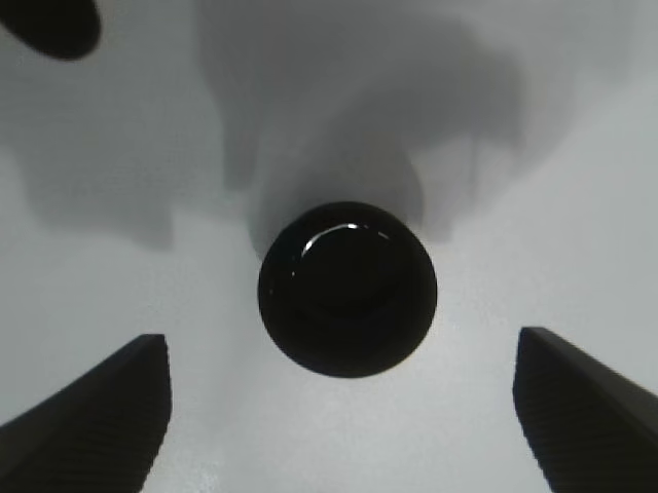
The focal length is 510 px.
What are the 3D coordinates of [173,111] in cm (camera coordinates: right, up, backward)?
(-5.1, 3.9, -16.9)

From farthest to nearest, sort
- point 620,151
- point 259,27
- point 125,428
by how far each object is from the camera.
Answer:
1. point 620,151
2. point 259,27
3. point 125,428

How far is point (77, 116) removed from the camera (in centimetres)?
16.7

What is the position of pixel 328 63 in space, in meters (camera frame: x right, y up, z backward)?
(0.000, 0.055, -0.171)

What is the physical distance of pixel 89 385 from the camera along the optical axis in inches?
3.62

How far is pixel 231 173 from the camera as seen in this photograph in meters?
0.176

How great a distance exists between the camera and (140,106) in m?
0.168

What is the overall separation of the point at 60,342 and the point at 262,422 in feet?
0.260

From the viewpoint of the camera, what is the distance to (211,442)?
0.653 ft

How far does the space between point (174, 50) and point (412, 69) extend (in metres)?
0.078

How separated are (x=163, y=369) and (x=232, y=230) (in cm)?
7.2

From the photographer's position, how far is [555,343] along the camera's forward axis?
10.6 cm

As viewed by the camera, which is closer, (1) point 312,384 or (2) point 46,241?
(2) point 46,241

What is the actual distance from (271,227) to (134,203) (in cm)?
4.7

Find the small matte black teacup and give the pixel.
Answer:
(348, 288)

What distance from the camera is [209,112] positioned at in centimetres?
17.0

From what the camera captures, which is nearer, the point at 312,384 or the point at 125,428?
the point at 125,428

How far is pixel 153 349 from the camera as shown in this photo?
10.9 centimetres
